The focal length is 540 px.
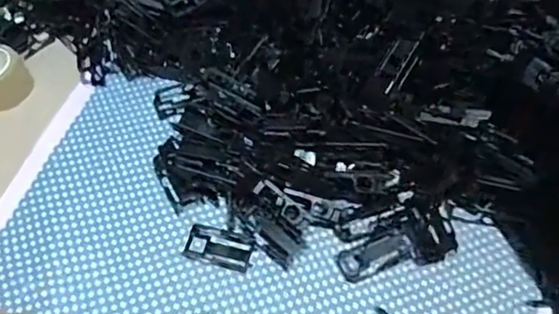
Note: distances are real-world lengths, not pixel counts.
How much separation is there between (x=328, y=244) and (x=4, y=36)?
0.895 feet

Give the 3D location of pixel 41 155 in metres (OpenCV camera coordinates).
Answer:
(-0.150, -0.001, 0.344)

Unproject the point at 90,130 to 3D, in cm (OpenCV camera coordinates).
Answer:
(-12.5, -1.7, 36.0)

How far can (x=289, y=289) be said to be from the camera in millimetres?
301

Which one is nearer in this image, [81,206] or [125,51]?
[81,206]

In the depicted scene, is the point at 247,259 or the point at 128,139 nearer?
the point at 247,259

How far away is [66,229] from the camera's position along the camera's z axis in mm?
318

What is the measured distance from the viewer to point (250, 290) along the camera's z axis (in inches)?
11.83

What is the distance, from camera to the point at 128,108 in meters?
0.37

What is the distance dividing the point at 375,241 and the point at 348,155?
2.08 inches

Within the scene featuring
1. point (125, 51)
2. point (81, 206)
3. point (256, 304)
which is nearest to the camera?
point (256, 304)

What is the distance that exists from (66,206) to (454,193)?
0.761 ft

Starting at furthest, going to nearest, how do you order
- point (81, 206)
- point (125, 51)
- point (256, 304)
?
point (125, 51) > point (81, 206) > point (256, 304)

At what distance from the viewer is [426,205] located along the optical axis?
1.059 feet

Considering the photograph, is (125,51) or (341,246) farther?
(125,51)

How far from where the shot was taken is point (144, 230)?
32.1 centimetres

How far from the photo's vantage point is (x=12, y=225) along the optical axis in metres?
0.32

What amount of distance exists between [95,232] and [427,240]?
0.635 feet

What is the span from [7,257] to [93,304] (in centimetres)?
5.9

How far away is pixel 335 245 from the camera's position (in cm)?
31.4

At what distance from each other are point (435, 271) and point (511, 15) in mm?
159

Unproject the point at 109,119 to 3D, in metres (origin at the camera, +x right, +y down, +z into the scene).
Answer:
(-0.115, -0.025, 0.367)

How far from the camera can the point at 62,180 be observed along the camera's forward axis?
336 millimetres
